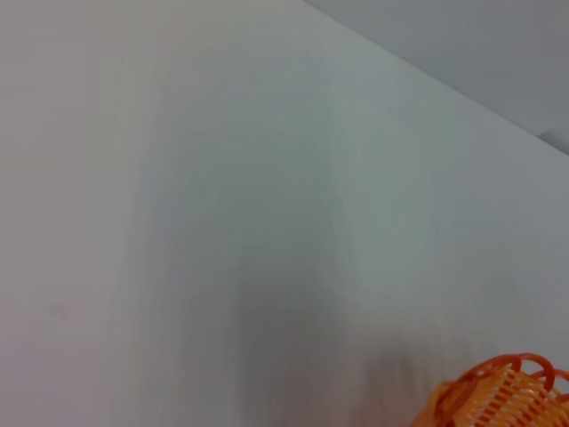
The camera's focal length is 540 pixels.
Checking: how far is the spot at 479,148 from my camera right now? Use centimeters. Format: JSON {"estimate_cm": 42.7}
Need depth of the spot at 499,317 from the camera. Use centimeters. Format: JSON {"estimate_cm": 34.6}
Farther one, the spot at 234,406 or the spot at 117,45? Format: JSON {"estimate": "spot at 117,45"}
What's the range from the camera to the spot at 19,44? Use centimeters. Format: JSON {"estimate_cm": 21.4}
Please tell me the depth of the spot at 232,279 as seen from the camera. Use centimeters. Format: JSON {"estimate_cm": 23.0}
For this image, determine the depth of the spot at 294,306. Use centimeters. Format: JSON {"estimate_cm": 24.5}
